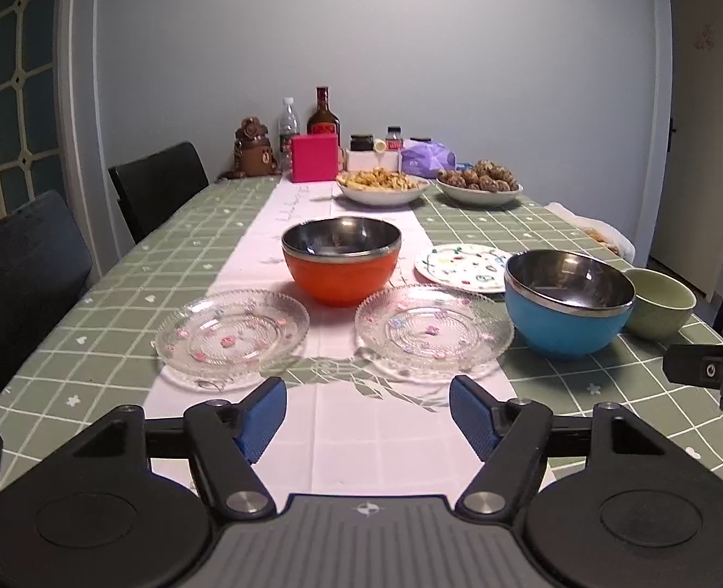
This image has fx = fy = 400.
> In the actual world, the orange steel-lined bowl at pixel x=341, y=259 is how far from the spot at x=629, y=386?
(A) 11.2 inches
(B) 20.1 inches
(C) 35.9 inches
A
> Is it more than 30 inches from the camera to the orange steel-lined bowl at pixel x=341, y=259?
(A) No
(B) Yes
A
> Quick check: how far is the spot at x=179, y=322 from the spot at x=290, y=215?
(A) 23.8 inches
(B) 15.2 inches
B
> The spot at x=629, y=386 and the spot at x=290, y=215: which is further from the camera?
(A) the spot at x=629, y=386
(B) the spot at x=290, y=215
B
